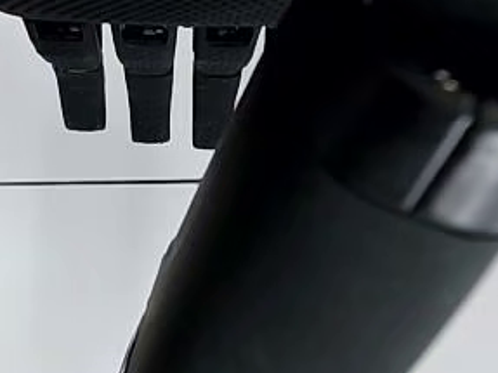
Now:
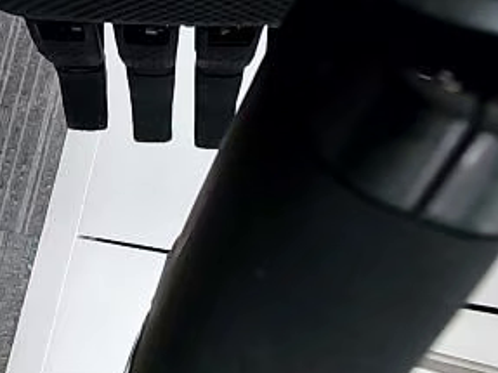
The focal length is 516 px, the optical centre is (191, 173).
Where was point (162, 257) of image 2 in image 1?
[51, 187]
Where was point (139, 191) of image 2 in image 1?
[20, 128]
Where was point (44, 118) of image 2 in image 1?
out of view
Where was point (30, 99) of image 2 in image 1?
out of view
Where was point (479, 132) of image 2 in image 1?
on the gripper
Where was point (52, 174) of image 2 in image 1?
out of view
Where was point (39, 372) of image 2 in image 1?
out of view
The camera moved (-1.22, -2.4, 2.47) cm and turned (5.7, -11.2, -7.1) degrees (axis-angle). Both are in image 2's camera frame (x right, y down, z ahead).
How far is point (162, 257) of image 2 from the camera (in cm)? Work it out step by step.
Same point in image 1: (51, 187)
Lens distortion: small
With the camera's turn undone = (51, 187) rotated by (-5.7, 11.2, 7.1) degrees = (151, 227)
Shift in y = 227 − 257 = -30 px
Pixels from centre = 227 − 173 = 54 px
Depth = (focal length × move down − pixels from centre × move ahead) / shift = (516 × (-2.4) − 54 × 2.47) / (-30) = (-1238.4 − 133.38) / (-30) = -1371.78 / (-30) = 45.7 cm
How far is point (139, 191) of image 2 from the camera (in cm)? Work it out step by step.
Same point in image 1: (20, 128)
Lens distortion: small
With the camera's turn undone = (20, 128) rotated by (-5.7, 11.2, 7.1) degrees = (130, 167)
Shift in y = 167 − 191 = -24 px
Pixels from centre = 167 − 173 = -6 px
Depth = (focal length × move down − pixels from centre × move ahead) / shift = (516 × (-2.4) − (-6) × 2.47) / (-24) = (-1238.4 − (-14.82)) / (-24) = -1223.58 / (-24) = 51.0 cm
